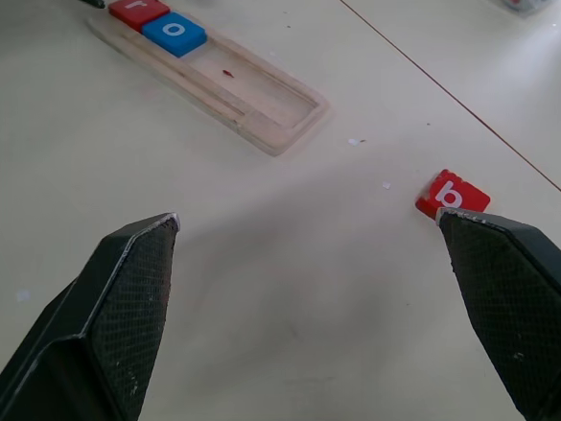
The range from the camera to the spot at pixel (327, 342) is 16.0cm.
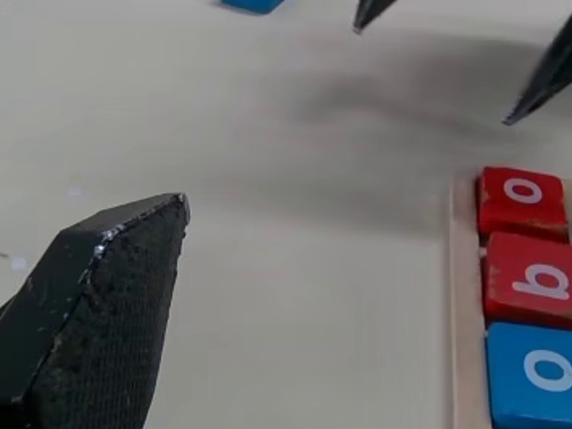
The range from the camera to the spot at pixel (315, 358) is 18.9cm.
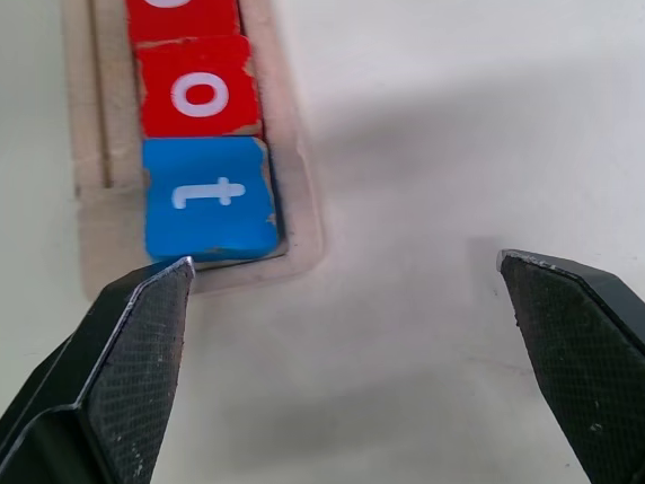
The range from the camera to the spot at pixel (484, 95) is 13.9cm.
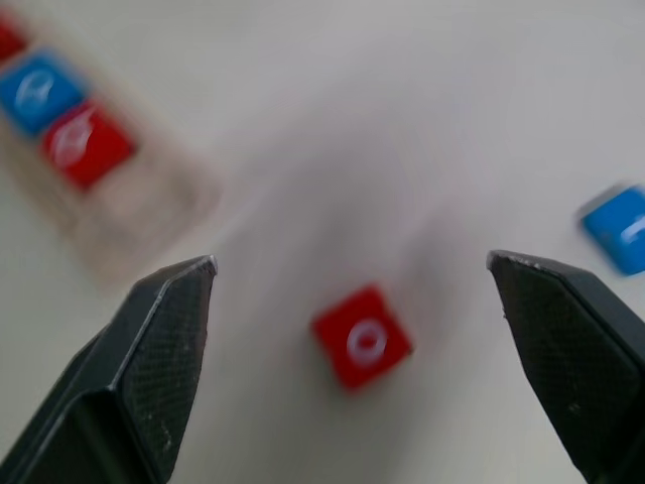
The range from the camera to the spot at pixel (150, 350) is 6.5cm.
